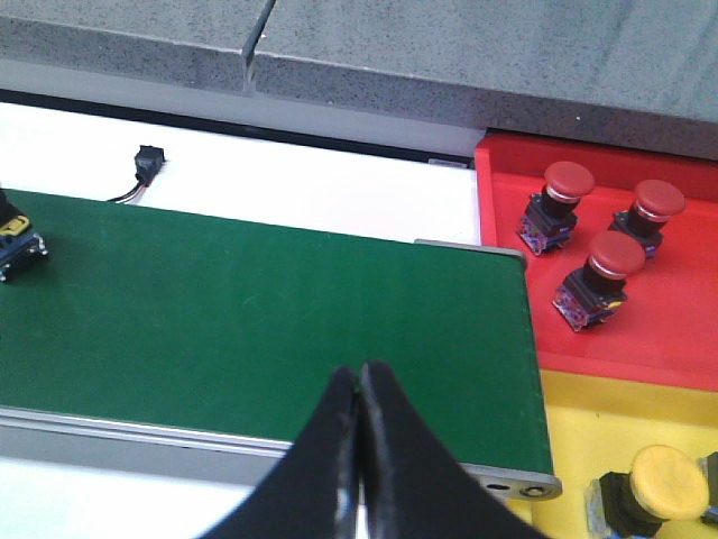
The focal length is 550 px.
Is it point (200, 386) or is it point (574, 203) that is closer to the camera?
point (200, 386)

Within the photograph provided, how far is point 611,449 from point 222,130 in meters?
0.43

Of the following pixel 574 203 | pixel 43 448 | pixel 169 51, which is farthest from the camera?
pixel 169 51

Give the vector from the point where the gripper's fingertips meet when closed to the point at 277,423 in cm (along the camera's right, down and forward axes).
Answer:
(-4.3, 5.5, 17.1)

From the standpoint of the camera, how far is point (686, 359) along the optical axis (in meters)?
0.42

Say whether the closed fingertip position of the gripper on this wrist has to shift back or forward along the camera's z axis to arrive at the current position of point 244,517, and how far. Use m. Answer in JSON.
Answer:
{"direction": "back", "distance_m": 0.052}

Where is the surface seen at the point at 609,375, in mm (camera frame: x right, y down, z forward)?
(168, 79, 368)

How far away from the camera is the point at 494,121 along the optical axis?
0.49 m

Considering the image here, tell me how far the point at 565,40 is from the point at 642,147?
0.13 meters

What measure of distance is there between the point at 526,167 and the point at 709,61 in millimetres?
208

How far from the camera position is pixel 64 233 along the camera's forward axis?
354mm

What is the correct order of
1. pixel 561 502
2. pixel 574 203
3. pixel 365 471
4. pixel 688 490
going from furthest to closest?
pixel 574 203
pixel 561 502
pixel 688 490
pixel 365 471

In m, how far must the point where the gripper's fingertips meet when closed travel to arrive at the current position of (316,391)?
0.19

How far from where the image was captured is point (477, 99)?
0.48 meters

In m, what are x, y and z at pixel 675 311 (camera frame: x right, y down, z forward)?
(0.257, 0.044, 0.447)

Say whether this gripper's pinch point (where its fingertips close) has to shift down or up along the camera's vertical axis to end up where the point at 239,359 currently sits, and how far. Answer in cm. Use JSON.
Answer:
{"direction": "down", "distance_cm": 2.6}

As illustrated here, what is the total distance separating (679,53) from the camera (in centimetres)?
54.6

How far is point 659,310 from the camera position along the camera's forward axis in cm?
44.6

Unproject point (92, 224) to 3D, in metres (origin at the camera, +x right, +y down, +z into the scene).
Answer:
(-0.171, -0.021, 0.361)

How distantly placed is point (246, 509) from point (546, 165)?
0.52 m

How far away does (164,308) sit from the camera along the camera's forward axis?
0.33m

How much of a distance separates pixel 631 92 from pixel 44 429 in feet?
1.65

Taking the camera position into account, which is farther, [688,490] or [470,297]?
[470,297]

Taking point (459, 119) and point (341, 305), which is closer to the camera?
point (341, 305)

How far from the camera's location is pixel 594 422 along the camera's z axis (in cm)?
37.9

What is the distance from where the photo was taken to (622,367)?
373 millimetres

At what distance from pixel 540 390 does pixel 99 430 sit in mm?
239
